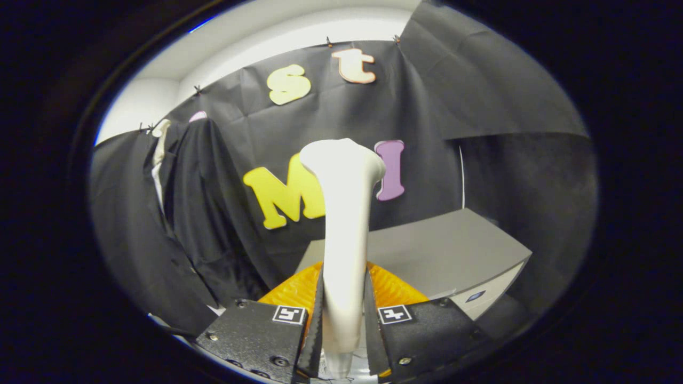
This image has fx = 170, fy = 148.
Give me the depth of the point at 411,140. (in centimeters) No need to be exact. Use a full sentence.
Looking through the camera, the point at 411,140 is about 67 centimeters away.
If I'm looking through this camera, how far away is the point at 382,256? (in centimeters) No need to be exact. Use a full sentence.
Along the camera's viewing axis, the point at 382,256 is 38 centimeters out.
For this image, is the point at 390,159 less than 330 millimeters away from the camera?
Nope
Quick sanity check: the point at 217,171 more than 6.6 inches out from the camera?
Yep
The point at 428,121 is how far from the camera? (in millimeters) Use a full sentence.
In camera coordinates, the point at 428,121 has a depth of 629 millimeters.
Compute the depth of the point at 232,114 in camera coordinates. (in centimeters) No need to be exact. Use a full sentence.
The distance between the lens and the point at 232,114 is 60 centimeters.
